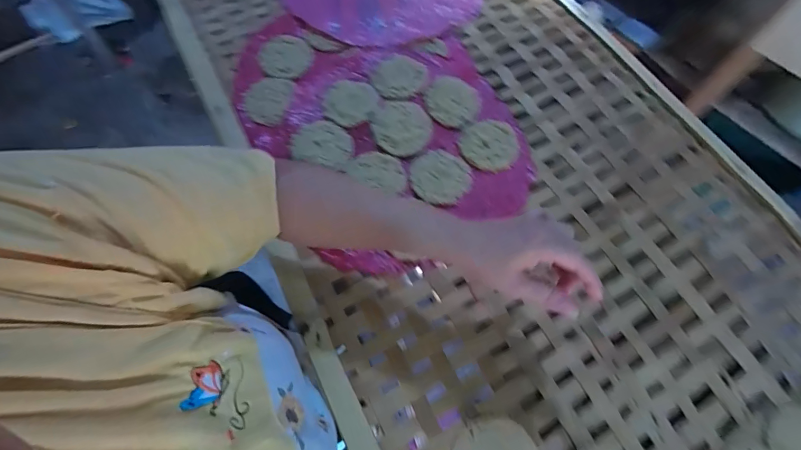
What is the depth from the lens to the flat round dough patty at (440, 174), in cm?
50.4
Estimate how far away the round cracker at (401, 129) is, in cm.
52.6
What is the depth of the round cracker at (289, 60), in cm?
58.9
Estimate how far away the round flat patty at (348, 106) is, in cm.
54.3
